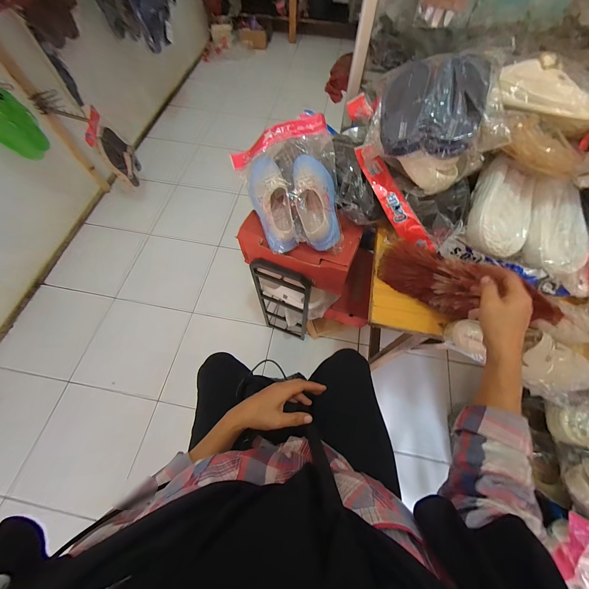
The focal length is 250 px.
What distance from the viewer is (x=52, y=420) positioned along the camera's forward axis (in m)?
1.12

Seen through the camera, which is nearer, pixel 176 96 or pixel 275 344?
pixel 275 344

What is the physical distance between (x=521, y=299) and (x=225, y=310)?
4.292 ft

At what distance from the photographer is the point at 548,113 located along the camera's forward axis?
475mm

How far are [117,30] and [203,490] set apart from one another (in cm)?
205.9

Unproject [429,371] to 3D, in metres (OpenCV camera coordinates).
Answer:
(0.606, 0.344, 1.139)

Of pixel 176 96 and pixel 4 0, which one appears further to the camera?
pixel 176 96

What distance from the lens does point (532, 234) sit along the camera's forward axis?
49.8 cm

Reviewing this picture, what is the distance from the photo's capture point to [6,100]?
3.023 ft

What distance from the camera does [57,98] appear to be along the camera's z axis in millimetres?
1178

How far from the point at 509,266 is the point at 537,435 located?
1.620ft

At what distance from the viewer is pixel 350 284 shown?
1.04 metres

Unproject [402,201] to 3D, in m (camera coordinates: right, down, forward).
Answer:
(0.244, -0.210, 0.573)

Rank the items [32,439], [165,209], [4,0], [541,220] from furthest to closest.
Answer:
[165,209] > [32,439] > [4,0] > [541,220]

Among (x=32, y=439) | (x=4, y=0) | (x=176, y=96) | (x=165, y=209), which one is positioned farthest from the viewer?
(x=176, y=96)

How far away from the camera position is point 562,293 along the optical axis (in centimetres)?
50.5

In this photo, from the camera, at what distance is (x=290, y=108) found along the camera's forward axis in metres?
2.03

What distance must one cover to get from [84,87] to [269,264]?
56.79 inches

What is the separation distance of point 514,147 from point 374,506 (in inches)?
25.02

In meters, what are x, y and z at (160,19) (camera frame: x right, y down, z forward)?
(-0.687, -1.414, 1.309)

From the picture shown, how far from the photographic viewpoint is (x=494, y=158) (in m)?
0.55

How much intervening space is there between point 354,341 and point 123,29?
77.90 inches
